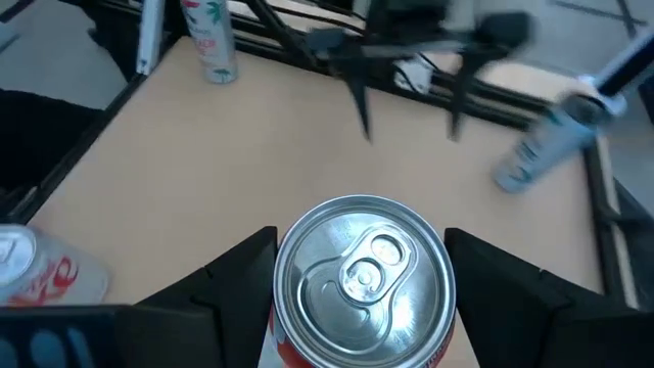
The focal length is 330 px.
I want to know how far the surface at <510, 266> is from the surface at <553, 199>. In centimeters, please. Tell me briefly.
51.3cm or so.
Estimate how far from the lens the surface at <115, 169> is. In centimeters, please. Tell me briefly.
Its depth is about 44.7cm.
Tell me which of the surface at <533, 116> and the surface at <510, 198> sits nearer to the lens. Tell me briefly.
Looks like the surface at <510, 198>.
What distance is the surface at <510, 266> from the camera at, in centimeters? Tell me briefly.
It's about 7.7cm away.
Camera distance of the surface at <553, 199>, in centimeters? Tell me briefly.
I'd say 49.7cm.
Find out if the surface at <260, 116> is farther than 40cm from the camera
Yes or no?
yes
